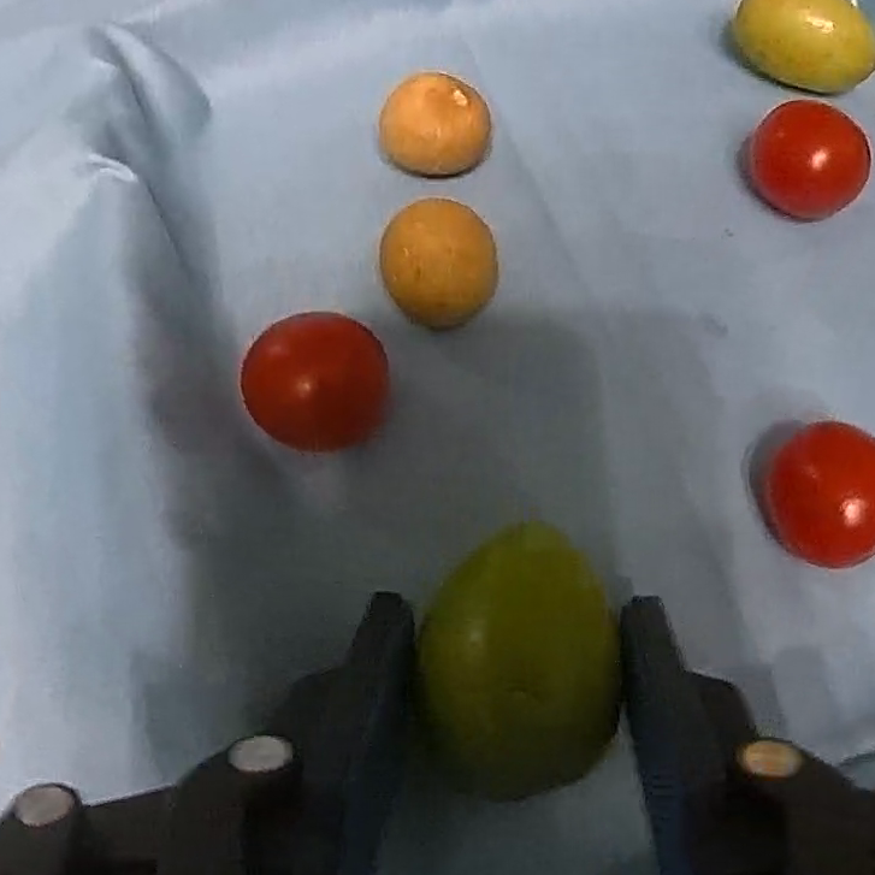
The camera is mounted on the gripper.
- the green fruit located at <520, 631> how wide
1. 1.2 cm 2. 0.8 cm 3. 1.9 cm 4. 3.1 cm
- 4
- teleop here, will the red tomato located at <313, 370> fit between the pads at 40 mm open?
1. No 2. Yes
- 2
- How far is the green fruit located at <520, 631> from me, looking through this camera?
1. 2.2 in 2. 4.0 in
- 2
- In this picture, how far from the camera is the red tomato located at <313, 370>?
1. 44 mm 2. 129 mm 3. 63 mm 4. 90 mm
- 2
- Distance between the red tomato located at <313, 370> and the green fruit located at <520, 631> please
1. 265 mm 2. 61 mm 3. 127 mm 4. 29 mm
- 2
